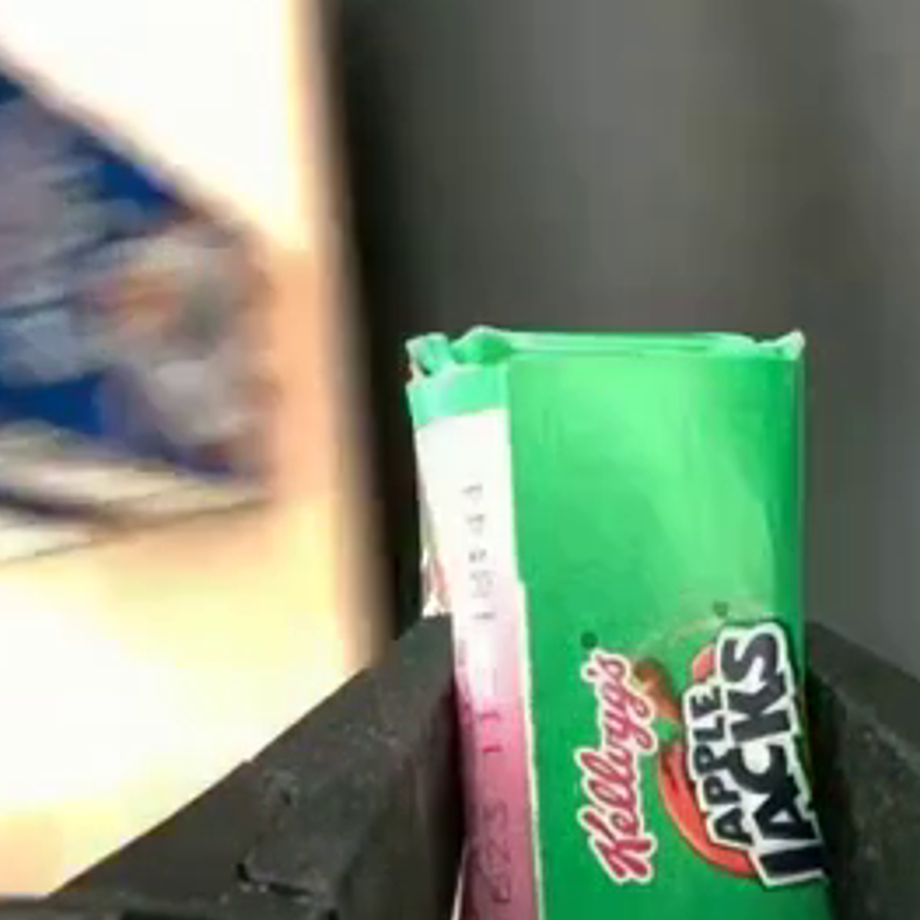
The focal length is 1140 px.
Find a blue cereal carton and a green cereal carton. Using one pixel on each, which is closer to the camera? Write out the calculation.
Blue cereal carton: at (1, 337), depth ≈ 19.7 cm
Green cereal carton: at (606, 442), depth ≈ 8.5 cm
Compare the depths: 8.5 < 19.7
Closer to the camera: green cereal carton
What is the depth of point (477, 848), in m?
0.09
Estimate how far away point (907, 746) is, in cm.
7.7
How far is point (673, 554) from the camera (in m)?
0.08
